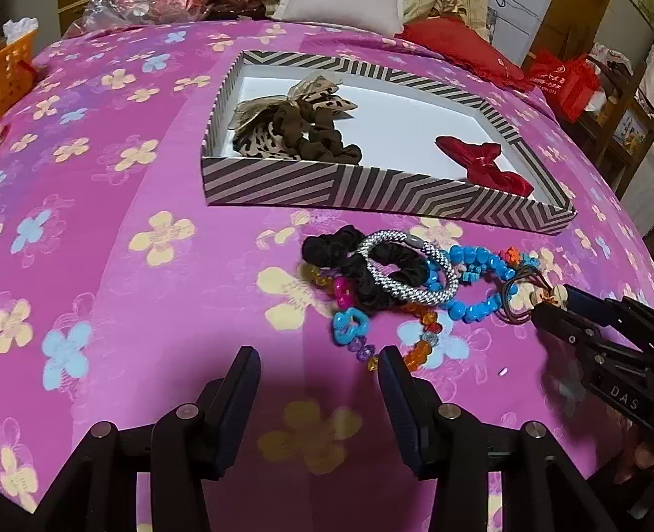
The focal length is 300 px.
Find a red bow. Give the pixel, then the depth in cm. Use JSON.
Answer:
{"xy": [487, 164], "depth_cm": 24.7}

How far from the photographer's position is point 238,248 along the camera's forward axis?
166 millimetres

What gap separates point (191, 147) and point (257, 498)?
0.777ft

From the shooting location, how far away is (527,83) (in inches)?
24.18

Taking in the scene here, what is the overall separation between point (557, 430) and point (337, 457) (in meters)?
0.151

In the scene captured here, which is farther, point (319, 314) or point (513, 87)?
point (513, 87)

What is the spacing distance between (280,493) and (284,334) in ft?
0.249

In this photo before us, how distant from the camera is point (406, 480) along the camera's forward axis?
111 mm

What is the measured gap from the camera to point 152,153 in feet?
0.658

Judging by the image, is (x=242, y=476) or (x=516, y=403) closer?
(x=242, y=476)

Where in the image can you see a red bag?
(571,83)

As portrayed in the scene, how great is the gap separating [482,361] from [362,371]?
0.247 ft

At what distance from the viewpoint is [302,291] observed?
0.158 metres

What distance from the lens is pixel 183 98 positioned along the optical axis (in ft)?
0.845

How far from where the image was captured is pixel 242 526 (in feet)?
0.286

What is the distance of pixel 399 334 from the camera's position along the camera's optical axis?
154 mm

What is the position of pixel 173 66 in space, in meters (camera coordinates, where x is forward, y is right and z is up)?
(0.302, -0.203, 0.271)

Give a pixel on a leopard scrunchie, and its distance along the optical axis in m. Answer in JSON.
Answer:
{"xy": [291, 127], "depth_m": 0.192}

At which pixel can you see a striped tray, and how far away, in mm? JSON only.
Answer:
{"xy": [369, 191], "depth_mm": 183}

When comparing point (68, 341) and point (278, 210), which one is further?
point (278, 210)

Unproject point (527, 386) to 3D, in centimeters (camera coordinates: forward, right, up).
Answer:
(14.8, 12.7, -7.4)
